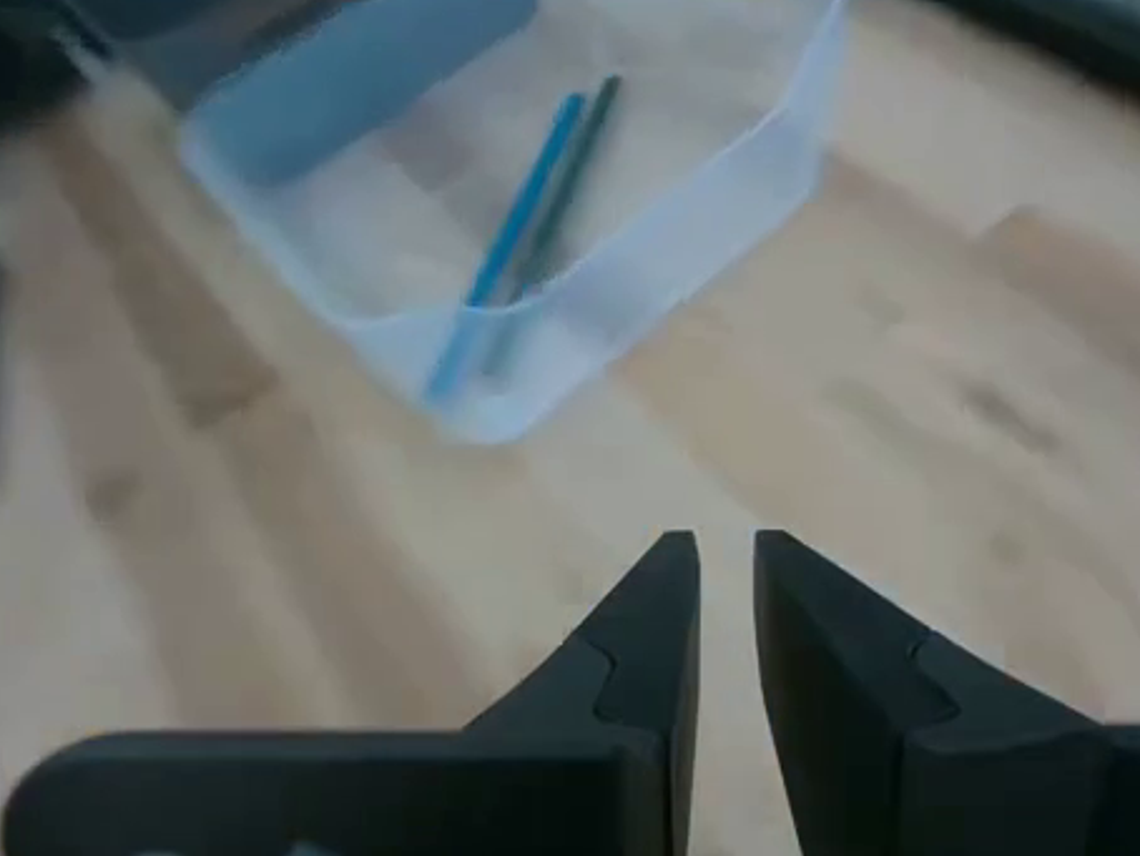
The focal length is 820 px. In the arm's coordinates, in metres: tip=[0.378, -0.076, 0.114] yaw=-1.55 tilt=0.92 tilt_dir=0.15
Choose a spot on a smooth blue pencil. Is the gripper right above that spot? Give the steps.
Smooth blue pencil: pixel (450, 365)
Going straight down, the gripper lands at: (763, 739)
Offset right in the picture ≈ -0.086 m
Offset up in the picture ≈ 0.103 m
Picture right, in the arm's axes = (cos(yaw), sin(yaw)) = (cos(-1.55), sin(-1.55)) = (0.021, -1.000)
Picture up, in the arm's axes = (-sin(yaw), cos(yaw)) = (1.000, 0.021)
Move = offset right · picture right + offset up · picture up = -0.086 · (0.021, -1.000) + 0.103 · (1.000, 0.021) = (0.101, 0.088) m
Target = tip + move = (0.378, -0.076) + (0.101, 0.088) = (0.479, 0.012) m
Length of the move = √(0.101² + 0.088²) = 0.134 m
Lined up (within 0.02 m)? 0.134 ≥ 0.02, so no
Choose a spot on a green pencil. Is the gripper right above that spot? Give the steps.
Green pencil: pixel (538, 254)
Going straight down, the gripper lands at: (763, 739)
Offset right in the picture ≈ -0.074 m
Offset up in the picture ≈ 0.181 m
Picture right, in the arm's axes = (cos(yaw), sin(yaw)) = (cos(-1.55), sin(-1.55)) = (0.021, -1.000)
Picture up, in the arm's axes = (-sin(yaw), cos(yaw)) = (1.000, 0.021)
Move = offset right · picture right + offset up · picture up = -0.074 · (0.021, -1.000) + 0.181 · (1.000, 0.021) = (0.179, 0.078) m
Target = tip + move = (0.378, -0.076) + (0.179, 0.078) = (0.557, 0.002) m
Length of the move = √(0.179² + 0.078²) = 0.195 m
Lined up (within 0.02 m)? 0.195 ≥ 0.02, so no
